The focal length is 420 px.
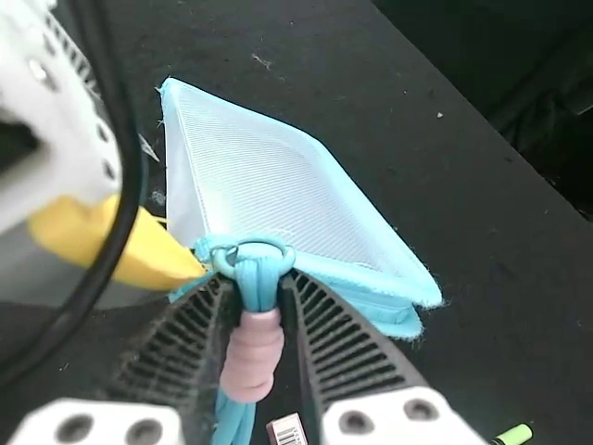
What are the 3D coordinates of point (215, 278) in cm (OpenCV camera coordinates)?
(-2.2, 1.8, 11.9)

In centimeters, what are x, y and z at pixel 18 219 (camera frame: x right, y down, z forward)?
(-5.0, 0.1, 7.7)

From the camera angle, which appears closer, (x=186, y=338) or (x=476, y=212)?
(x=186, y=338)

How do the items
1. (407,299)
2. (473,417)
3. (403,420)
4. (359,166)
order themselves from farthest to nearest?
(359,166) > (473,417) > (407,299) > (403,420)

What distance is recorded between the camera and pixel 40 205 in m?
0.077

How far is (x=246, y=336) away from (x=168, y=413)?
0.158 ft

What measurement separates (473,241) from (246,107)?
0.221 metres

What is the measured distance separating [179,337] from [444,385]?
23.5 cm

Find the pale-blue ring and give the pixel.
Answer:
(281, 246)

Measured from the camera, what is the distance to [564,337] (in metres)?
0.319

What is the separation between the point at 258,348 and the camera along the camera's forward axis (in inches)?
4.83

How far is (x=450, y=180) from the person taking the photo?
1.241 feet

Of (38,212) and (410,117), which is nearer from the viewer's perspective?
(38,212)

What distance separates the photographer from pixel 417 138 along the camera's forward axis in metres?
0.397

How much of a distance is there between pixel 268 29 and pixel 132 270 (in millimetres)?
385

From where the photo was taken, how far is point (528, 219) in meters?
0.377

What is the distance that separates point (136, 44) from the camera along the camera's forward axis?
365mm

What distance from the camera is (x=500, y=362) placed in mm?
295
